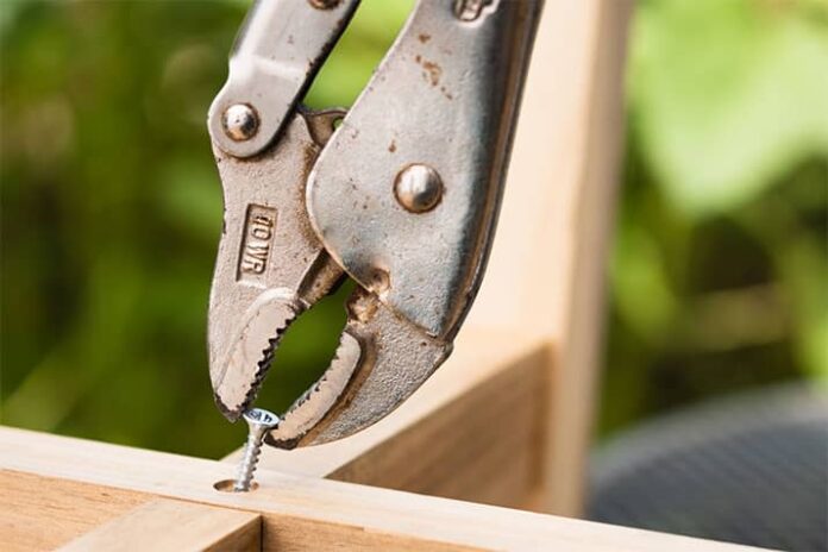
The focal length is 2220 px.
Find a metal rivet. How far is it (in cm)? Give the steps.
Position in the image: (418, 188)
Edge pixels: (400, 171), (436, 206)
Span in pixels = √((436 - 400)² + (206 - 171)²) = 50 px
Physical span ≈ 1.1 cm
Depth = focal length · physical span / span in pixels = 2220 · 1.1 / 50 = 48.8 cm
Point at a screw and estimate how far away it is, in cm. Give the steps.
Position in the image: (253, 445)
Edge pixels: (239, 491), (263, 411)
Span in pixels = √((263 - 239)² + (491 - 411)²) = 84 px
Physical span ≈ 1.9 cm
Depth = focal length · physical span / span in pixels = 2220 · 1.9 / 84 = 50.2 cm
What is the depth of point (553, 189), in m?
0.73
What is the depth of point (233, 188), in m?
0.51
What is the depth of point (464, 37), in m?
0.48
